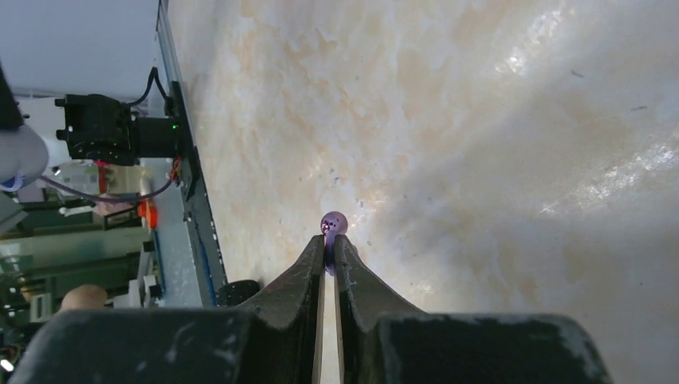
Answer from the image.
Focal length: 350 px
Give me the depth of pixel <327, 189>. Report lengths in cm. Round it. Format: JSON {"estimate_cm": 23}
Give me the depth of pixel <122, 186>. Report lengths in cm. Round it. Format: JSON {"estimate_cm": 88}
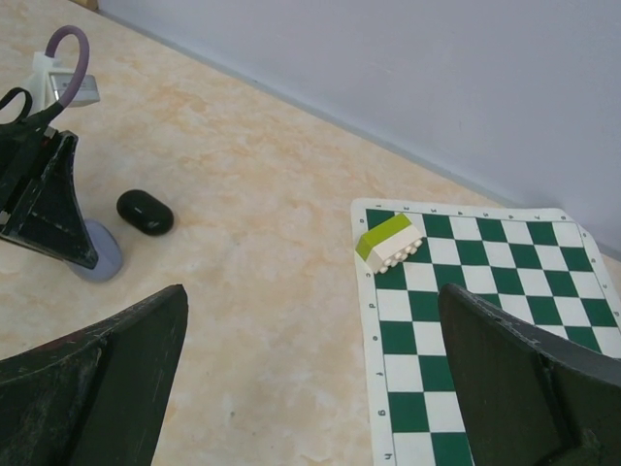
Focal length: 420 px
Give me the depth of pixel <406, 447>. Report lengths in cm. Round it. Format: JSON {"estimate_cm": 38}
Give me the depth of pixel <139, 190>. Report lengths in cm. Round it. Format: JSON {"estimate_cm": 47}
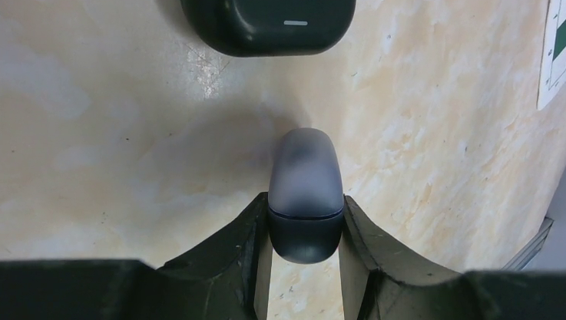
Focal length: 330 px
Give me the depth of pixel <292, 39>. Report lengths in cm. Round it. Format: JSON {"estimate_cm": 12}
Give me the depth of pixel <228, 173>. Report lengths in cm. Round it. Format: JSON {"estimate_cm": 15}
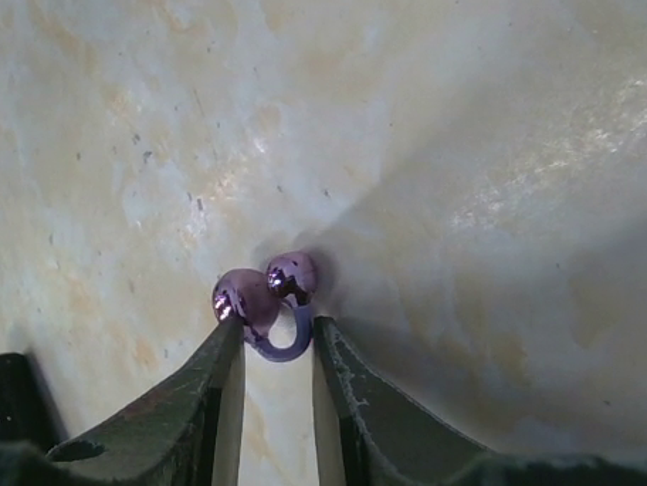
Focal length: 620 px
Give me the depth of pixel <277, 233>. Report lengths in cm. Round it. Format: JSON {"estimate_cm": 16}
Give me the depth of pixel <156, 306>. Report lengths in cm. Round it. Format: JSON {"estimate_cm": 20}
